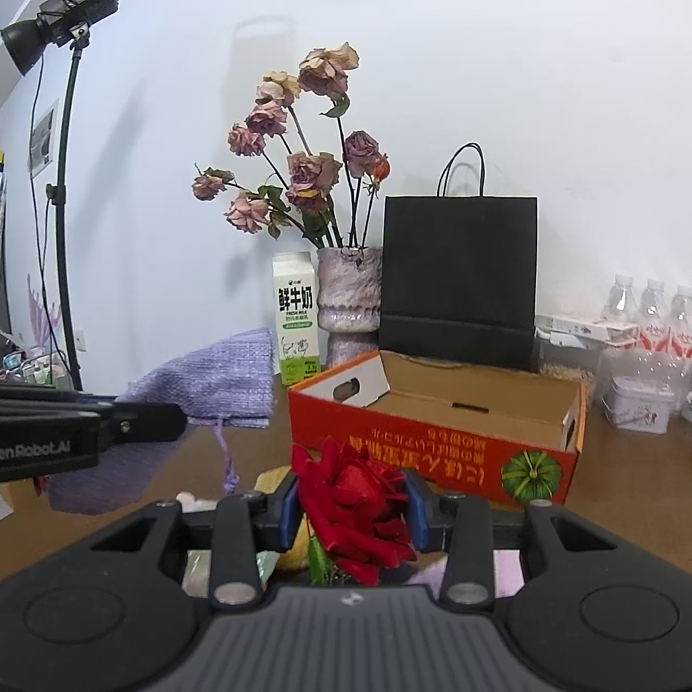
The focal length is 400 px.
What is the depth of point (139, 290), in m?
1.08
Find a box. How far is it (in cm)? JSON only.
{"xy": [294, 279], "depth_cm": 65.4}
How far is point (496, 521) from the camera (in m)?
0.09
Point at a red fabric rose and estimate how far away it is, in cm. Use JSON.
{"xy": [353, 501], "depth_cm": 11.2}
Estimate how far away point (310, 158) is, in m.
0.51
